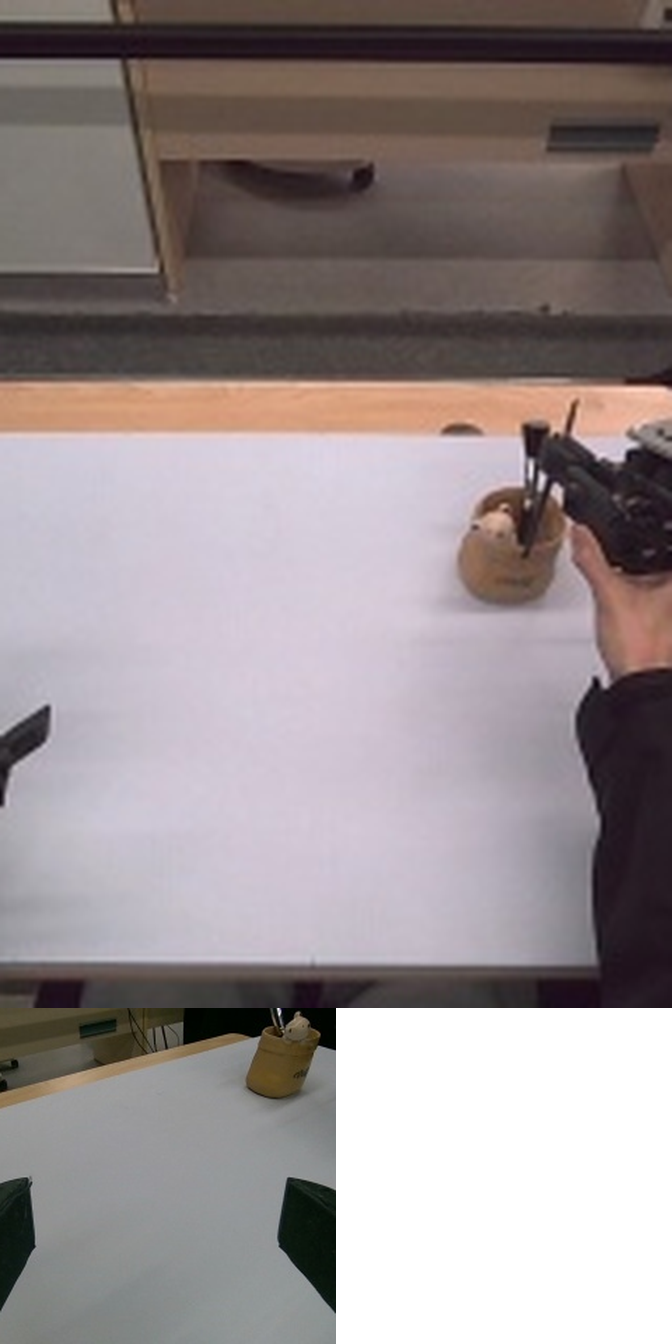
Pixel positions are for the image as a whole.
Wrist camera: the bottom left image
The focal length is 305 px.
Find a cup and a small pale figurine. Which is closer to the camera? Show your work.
Cup: pixel (280, 1067), depth ~ 39.9 cm
Small pale figurine: pixel (296, 1027), depth ~ 36.1 cm
Compare the depths: 36.1 < 39.9
Closer to the camera: small pale figurine
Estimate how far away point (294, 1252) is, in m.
0.092
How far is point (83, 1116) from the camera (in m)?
0.399
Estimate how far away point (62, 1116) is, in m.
0.400
